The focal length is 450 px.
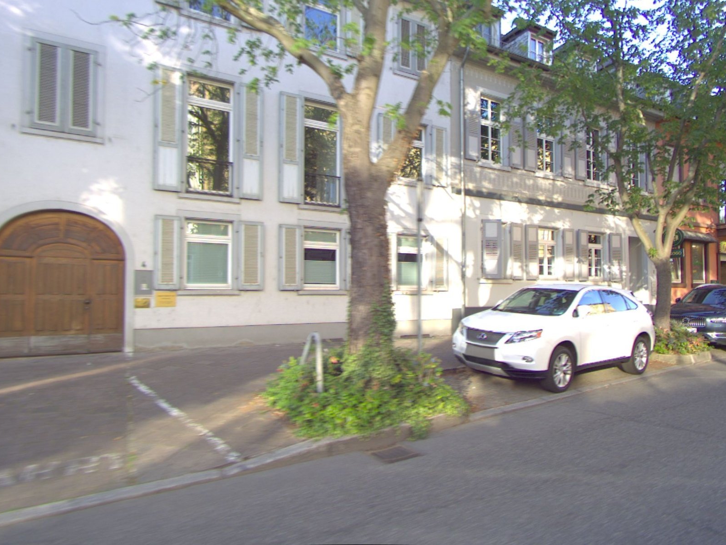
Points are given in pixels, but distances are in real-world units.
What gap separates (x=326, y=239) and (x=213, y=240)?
2837 mm

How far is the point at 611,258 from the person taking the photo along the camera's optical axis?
669 inches

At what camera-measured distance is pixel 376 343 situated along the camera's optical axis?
17.8 ft

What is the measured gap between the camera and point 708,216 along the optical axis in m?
20.9

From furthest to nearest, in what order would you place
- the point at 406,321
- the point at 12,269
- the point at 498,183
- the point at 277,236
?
1. the point at 498,183
2. the point at 406,321
3. the point at 277,236
4. the point at 12,269

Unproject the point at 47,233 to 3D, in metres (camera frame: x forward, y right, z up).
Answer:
(8.77, -6.17, 0.74)

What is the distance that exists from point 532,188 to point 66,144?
43.4 ft

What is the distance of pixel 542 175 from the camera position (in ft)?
50.9

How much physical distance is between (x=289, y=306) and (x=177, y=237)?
117 inches

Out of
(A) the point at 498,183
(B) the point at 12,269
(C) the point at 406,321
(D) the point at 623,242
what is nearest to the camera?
(B) the point at 12,269

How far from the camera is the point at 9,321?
8.45 m

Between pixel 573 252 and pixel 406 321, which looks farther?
pixel 573 252

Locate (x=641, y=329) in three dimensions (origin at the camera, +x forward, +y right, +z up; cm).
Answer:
(917, 573, -113)

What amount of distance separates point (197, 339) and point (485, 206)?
933cm

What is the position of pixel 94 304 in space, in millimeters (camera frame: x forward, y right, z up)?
(9126, -5491, -635)

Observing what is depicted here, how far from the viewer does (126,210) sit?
931 centimetres

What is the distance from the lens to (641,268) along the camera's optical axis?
1825 centimetres

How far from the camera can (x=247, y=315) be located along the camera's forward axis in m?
10.5

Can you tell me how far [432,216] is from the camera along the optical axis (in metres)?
13.1

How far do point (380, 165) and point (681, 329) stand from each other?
9517 millimetres

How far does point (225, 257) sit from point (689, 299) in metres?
12.7

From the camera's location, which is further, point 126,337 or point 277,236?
point 277,236
